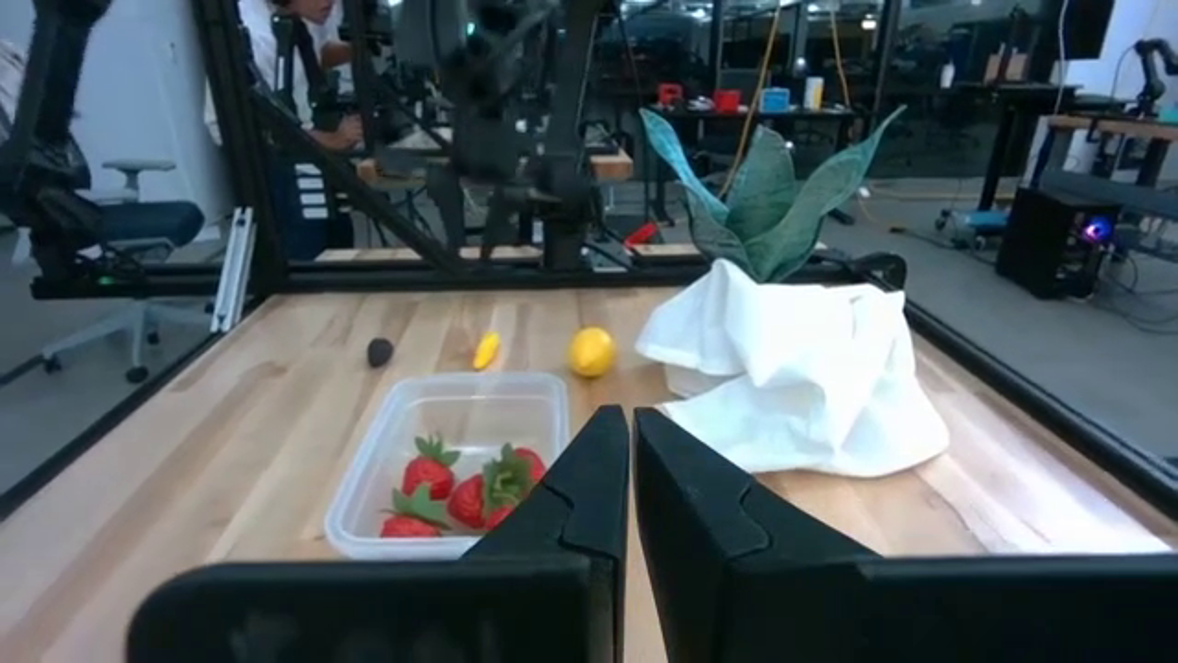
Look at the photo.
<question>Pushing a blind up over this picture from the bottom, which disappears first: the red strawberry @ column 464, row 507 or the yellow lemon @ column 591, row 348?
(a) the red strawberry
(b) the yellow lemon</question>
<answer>a</answer>
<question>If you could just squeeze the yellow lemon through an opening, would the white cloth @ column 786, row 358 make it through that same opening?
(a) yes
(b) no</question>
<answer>b</answer>
